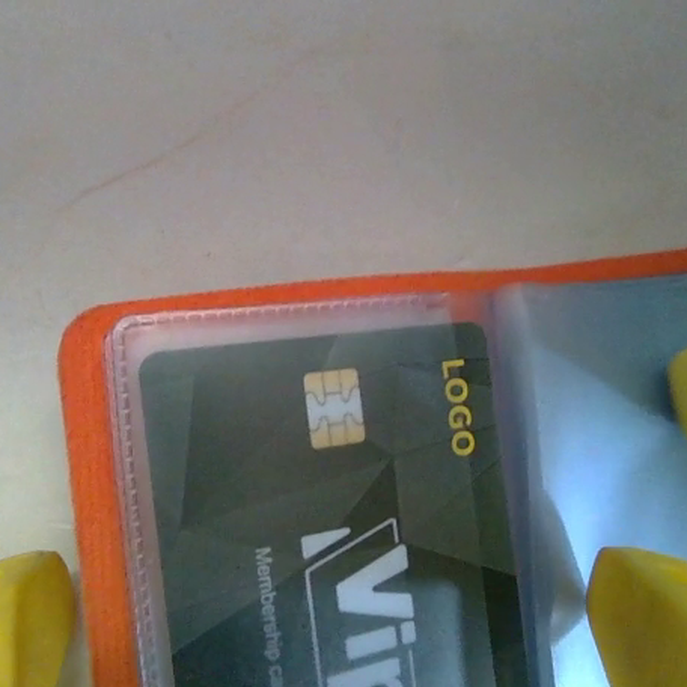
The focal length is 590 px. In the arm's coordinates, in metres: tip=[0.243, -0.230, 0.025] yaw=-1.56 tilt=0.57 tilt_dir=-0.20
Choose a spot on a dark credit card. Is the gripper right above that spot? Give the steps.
Dark credit card: at (339, 568)
Spot straight below the gripper: (328, 581)
Gap right in the image: about 0.001 m
Gap up in the image: about 0.004 m
Image right, in the arm's axes = (cos(yaw), sin(yaw)) = (cos(-1.56), sin(-1.56)) = (0.011, -1.000)
Image up, in the arm's axes = (-sin(yaw), cos(yaw)) = (1.000, 0.011)
Move = gap right * image right + gap up * image up = 0.001 * (0.011, -1.000) + 0.004 * (1.000, 0.011) = (0.004, -0.001) m
Goal = tip + move = (0.243, -0.230) + (0.004, -0.001) = (0.247, -0.231) m
Length of the move = sqrt(0.004^2 + (-0.001)^2) = 0.004 m
Lined up (within 0.02 m)? 0.004 < 0.02, so yes
